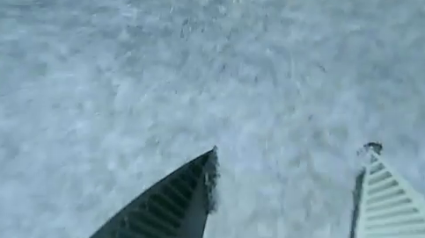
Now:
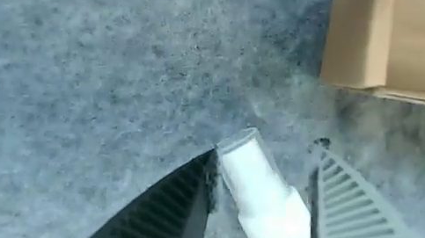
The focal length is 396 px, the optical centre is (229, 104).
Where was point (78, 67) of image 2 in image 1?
[416, 33]
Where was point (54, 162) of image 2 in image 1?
[380, 113]
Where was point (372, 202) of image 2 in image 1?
on the gripper
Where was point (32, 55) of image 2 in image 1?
[377, 22]
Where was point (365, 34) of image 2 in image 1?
out of view
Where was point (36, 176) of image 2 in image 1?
[363, 124]
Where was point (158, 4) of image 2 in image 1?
out of view
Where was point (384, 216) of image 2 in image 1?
on the gripper
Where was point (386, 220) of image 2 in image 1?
on the gripper
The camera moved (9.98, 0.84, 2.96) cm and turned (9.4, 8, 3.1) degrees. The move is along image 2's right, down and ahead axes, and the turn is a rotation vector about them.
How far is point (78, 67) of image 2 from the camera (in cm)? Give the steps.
Match in image 1: (416, 33)
Lens distortion: small
Corrected for the turn = (416, 33) rotated by (-9.4, -8, -3.1) degrees = (348, 93)
Disparity in x = 348 - 78 = 270 px
Pixels from centre = 348 - 229 = 119 px
Depth = (focal length * move right - pixels from centre * move ahead) / disparity = (396 * 9.98 - 119 * 2.96) / 270 = (3952.08 - 352.24) / 270 = 3599.84 / 270 = 13.3 cm
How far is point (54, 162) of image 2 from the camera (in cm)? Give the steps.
Match in image 1: (380, 113)
Lens distortion: small
Corrected for the turn = (380, 113) rotated by (-9.4, -8, -3.1) degrees = (323, 171)
Disparity in x = 323 - 54 = 269 px
Pixels from centre = 323 - 229 = 94 px
Depth = (focal length * move right - pixels from centre * move ahead) / disparity = (396 * 9.98 - 94 * 2.96) / 269 = (3952.08 - 278.24) / 269 = 3673.84 / 269 = 13.7 cm
